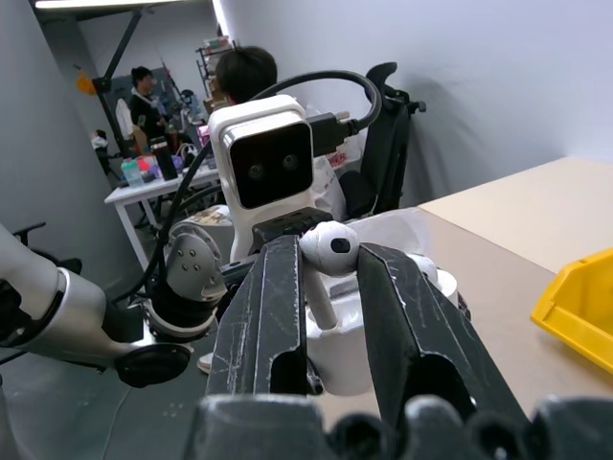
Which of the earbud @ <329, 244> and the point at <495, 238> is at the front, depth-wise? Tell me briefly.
Pretty sure it's the earbud @ <329, 244>.

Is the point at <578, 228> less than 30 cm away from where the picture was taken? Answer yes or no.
No.

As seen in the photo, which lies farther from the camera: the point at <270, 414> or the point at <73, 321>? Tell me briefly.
The point at <73, 321> is the more distant one.

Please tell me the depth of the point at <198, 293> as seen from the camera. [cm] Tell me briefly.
29.5 cm.

